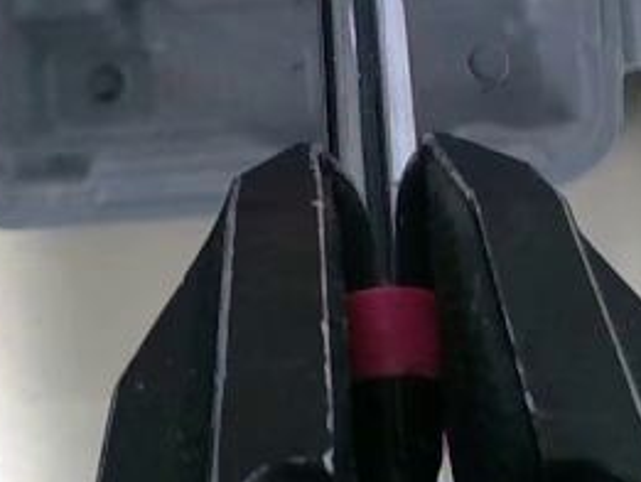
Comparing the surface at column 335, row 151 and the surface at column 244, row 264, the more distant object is the surface at column 335, row 151.
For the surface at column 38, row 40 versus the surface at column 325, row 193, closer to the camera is the surface at column 325, row 193.
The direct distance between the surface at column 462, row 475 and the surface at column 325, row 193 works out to 2.5 centimetres.
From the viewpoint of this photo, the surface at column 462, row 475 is 7.3 centimetres away.
